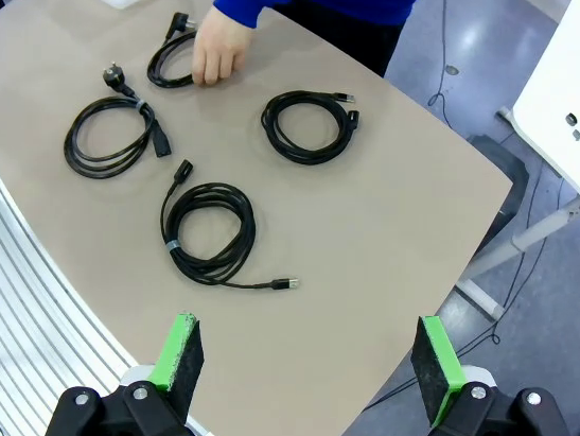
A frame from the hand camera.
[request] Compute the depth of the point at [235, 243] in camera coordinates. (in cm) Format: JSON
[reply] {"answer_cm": 51}
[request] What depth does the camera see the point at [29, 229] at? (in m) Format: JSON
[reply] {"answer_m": 0.64}
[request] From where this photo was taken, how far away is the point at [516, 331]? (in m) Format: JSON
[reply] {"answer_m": 1.38}
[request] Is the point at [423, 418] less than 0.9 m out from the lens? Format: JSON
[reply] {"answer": false}
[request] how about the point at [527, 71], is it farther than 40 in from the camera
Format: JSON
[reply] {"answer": true}
